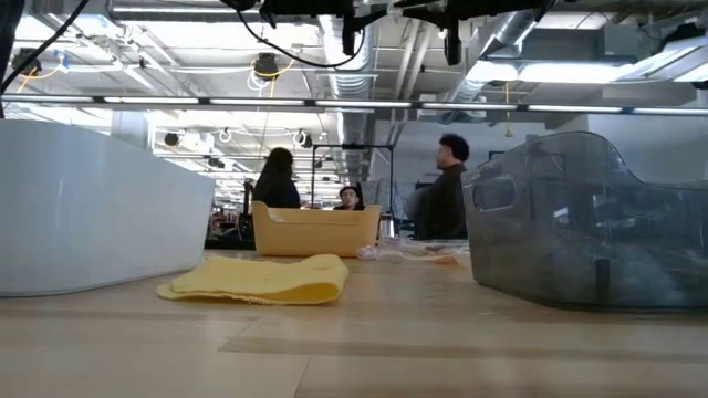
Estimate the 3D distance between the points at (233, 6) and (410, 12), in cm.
27.0
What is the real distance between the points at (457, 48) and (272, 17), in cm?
28.8
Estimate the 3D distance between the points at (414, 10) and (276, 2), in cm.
21.1
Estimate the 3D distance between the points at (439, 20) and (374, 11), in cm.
10.8
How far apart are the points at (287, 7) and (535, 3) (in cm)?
36.6
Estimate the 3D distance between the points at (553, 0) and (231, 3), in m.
0.466
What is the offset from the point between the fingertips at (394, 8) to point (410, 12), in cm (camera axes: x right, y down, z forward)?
2.4, 1.2, -1.1
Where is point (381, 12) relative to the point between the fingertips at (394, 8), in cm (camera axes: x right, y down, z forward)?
-1.8, -0.7, 2.6
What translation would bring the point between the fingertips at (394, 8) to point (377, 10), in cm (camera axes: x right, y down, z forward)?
-2.4, -0.8, 2.1
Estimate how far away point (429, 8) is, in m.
0.540
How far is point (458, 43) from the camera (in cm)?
54.6
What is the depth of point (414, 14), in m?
0.539
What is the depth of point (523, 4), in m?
0.514
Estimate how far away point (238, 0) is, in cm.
54.1
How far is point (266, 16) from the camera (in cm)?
55.9
